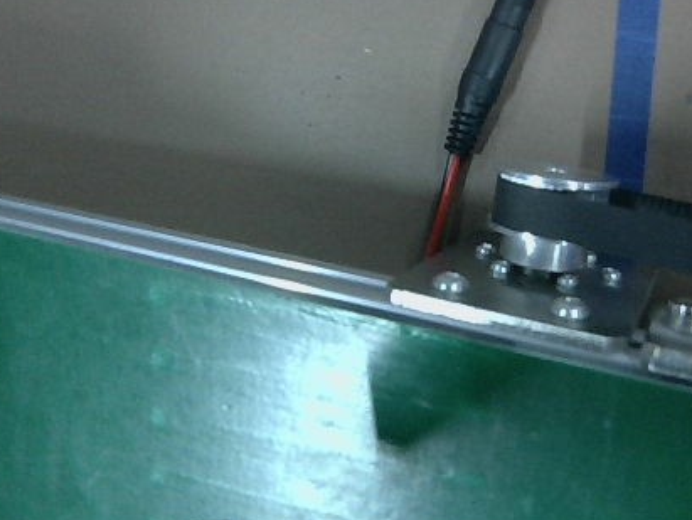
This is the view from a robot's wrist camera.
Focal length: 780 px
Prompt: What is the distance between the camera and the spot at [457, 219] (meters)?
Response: Roughly 0.217 meters.

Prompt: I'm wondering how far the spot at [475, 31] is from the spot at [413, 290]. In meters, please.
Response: I get 0.087 meters.

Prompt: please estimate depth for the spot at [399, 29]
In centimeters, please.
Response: It's about 21.5 centimeters away.

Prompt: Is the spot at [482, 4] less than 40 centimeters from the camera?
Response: Yes.

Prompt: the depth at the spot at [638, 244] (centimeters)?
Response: It's about 15.0 centimeters away.

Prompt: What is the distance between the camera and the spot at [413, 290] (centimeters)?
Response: Somewhere near 15.7 centimeters.

